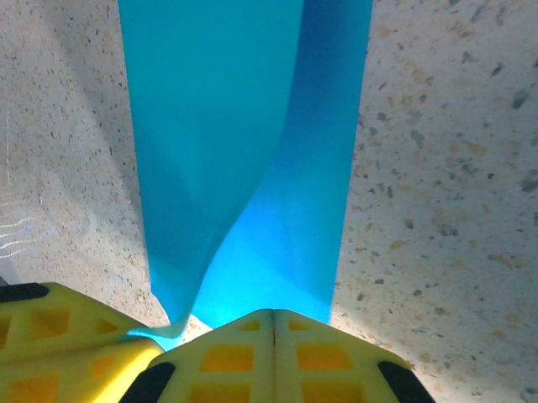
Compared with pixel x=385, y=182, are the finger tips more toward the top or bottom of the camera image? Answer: Bottom.
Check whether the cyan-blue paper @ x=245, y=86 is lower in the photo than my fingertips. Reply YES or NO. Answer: NO.
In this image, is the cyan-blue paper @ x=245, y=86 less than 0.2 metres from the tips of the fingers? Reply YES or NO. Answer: YES.
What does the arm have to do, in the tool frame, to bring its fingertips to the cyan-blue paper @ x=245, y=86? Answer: Left 0.009 metres, up 0.060 metres and forward 0.040 metres.
